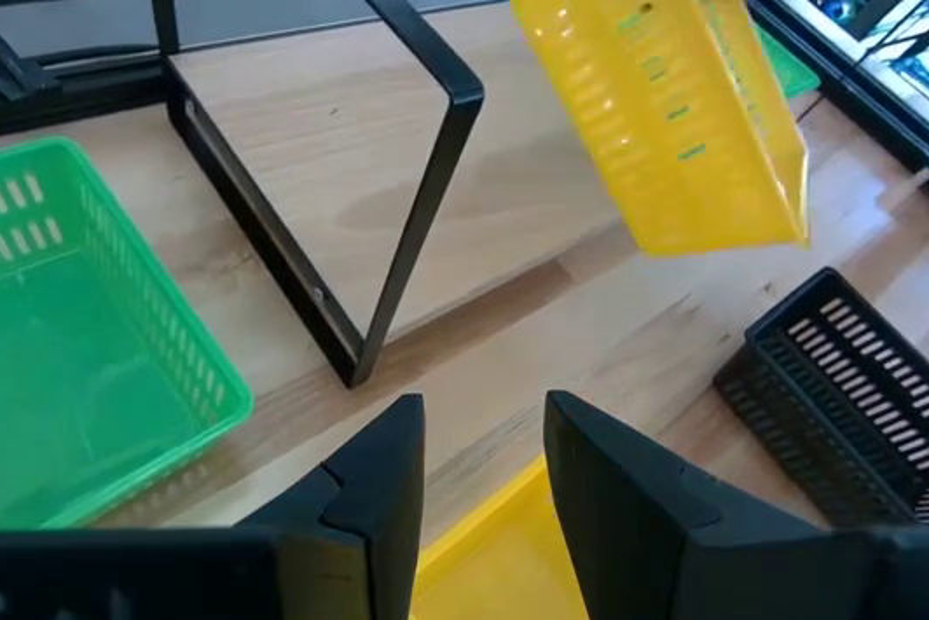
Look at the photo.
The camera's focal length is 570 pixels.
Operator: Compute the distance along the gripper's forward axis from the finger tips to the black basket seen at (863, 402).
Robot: It's 23.3 cm.
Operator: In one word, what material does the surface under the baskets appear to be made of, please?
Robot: Wood
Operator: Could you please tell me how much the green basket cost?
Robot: I can't tell the green basket's price from a photo.
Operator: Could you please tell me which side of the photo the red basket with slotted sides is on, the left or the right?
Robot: There's no red basket; the one on the left is green and the one on the right is black.
